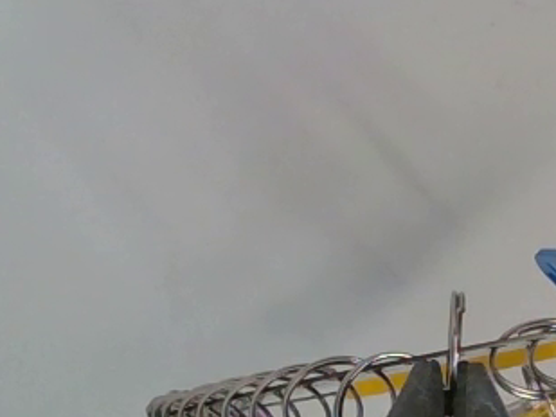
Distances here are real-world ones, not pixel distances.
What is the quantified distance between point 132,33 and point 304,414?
0.308 meters

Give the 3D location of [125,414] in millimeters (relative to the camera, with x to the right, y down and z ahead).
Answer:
(-69, 96, 378)

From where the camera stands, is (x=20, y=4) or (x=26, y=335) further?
(x=20, y=4)

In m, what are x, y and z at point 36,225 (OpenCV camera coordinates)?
(-0.114, 0.010, 0.418)

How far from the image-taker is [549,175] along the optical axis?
13.77 inches

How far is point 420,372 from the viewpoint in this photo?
130mm

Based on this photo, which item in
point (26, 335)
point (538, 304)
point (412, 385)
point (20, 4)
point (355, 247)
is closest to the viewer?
point (412, 385)

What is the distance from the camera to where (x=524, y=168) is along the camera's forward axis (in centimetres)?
35.4

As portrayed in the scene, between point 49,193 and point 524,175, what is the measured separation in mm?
234

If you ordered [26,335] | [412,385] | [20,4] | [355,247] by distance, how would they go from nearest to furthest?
1. [412,385]
2. [355,247]
3. [26,335]
4. [20,4]

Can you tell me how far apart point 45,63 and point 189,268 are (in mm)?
136

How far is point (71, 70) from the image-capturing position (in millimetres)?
436

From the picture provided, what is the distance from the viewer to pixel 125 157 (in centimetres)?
41.4

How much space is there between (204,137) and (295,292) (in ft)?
0.301

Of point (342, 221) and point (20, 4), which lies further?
point (20, 4)

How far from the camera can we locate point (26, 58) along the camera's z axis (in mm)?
445

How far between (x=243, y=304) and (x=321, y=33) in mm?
140

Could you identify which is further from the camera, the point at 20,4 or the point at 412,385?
the point at 20,4

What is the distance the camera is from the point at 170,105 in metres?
0.415

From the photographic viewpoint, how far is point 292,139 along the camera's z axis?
391mm

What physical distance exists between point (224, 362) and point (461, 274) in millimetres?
118

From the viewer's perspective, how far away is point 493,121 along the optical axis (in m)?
0.364

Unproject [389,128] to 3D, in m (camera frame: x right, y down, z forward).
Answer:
(0.054, -0.039, 0.379)
